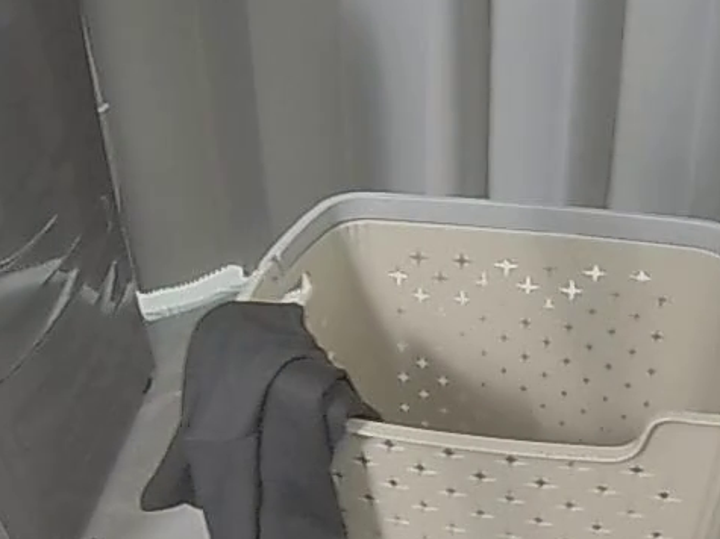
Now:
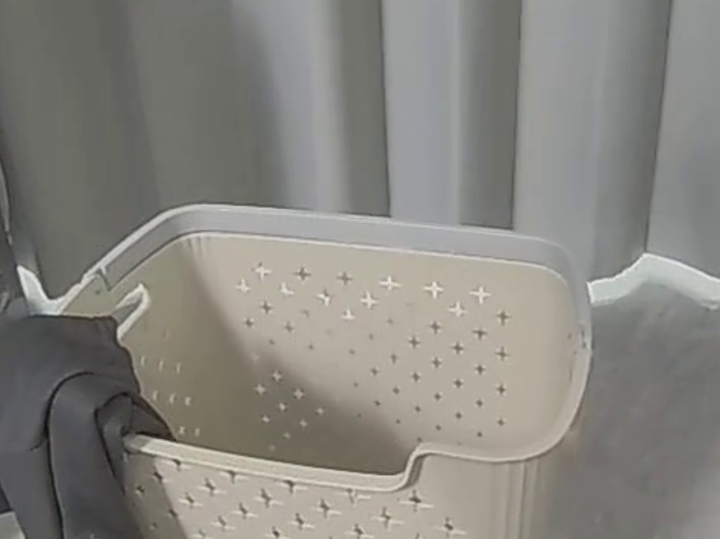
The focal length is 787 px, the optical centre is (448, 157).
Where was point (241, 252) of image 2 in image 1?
[400, 239]
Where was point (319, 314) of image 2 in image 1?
[473, 300]
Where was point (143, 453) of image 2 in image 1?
[358, 436]
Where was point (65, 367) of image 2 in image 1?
[281, 352]
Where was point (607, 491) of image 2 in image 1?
out of view
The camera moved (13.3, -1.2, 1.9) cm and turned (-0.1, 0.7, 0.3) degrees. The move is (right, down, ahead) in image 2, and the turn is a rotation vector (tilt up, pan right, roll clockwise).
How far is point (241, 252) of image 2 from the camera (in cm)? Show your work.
Match in image 1: (400, 239)
Lens distortion: small
With the camera's turn undone = (400, 239) rotated by (0.1, -0.7, -0.3) degrees = (391, 238)
Disparity in x = 391 - 241 = 150 px
Pixels from centre = 391 - 448 = -57 px
Depth = (focal length * move right - pixels from centre * move ahead) / disparity = (787 * 13.3 - (-57) * 1.9) / 150 = (10467.1 - (-108.3)) / 150 = 10575.4 / 150 = 70.5 cm
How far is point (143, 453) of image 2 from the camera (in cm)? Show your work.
Match in image 1: (358, 436)
Lens distortion: too large to triangulate
Depth ~ 46.5 cm
